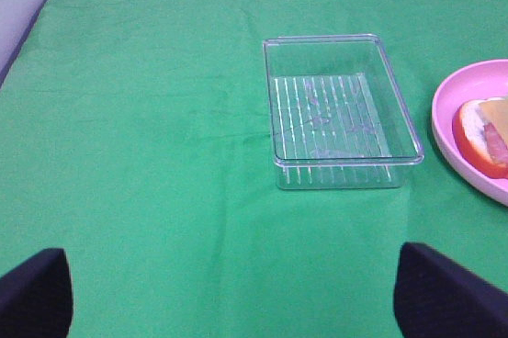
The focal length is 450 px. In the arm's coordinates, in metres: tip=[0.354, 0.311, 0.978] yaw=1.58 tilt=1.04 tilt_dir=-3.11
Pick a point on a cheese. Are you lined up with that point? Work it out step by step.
Cheese: pixel (507, 114)
Going straight down, the gripper lands: below the picture
Gap right in the picture ~ 0.278 m
Gap up in the picture ~ 0.273 m
Picture right, in the arm's axes = (cos(yaw), sin(yaw)) = (cos(1.58), sin(1.58)) = (-0.009, 1.000)
Picture up, in the arm's axes = (-sin(yaw), cos(yaw)) = (-1.000, -0.009)
Move = gap right * picture right + gap up * picture up = 0.278 * (-0.009, 1.000) + 0.273 * (-1.000, -0.009) = (-0.276, 0.276) m
Target = tip + move = (0.354, 0.311) + (-0.276, 0.276) = (0.078, 0.587) m
Length of the move = sqrt((-0.276)**2 + 0.276**2) = 0.390 m
Lined up (within 0.02 m)? 0.390 >= 0.02, so no
